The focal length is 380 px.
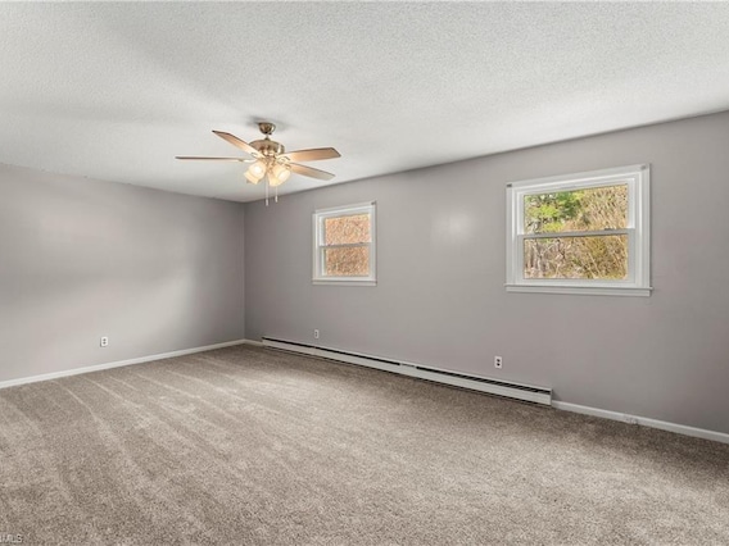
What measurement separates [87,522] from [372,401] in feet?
7.36

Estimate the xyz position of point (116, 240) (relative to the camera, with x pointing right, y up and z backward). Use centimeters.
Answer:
(-331, 44, -515)

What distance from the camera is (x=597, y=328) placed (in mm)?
3213

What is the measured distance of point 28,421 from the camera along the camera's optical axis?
326cm

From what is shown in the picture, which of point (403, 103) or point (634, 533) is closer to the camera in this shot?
point (634, 533)

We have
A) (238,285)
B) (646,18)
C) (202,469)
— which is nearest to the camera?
(646,18)

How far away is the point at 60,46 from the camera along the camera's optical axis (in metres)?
2.03

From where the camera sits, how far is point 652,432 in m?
2.83

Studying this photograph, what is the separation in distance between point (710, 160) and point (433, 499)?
313 centimetres

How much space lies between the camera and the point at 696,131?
109 inches

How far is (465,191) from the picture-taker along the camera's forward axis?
404 cm

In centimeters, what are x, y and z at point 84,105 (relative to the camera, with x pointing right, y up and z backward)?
(-199, 119, -275)

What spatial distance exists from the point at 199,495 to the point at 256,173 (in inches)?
87.4

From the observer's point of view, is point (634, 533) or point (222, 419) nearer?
point (634, 533)

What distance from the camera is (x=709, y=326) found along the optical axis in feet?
8.94

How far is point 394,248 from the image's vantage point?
4.68 metres

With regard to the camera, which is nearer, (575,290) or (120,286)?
(575,290)

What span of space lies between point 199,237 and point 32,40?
420cm

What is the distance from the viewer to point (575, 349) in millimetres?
3326

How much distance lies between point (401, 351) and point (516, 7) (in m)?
3.66

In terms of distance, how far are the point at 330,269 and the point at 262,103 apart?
3066 millimetres

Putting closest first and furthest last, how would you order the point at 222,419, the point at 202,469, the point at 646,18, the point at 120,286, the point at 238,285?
1. the point at 646,18
2. the point at 202,469
3. the point at 222,419
4. the point at 120,286
5. the point at 238,285

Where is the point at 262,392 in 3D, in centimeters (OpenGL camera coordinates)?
(-105, -124, -392)
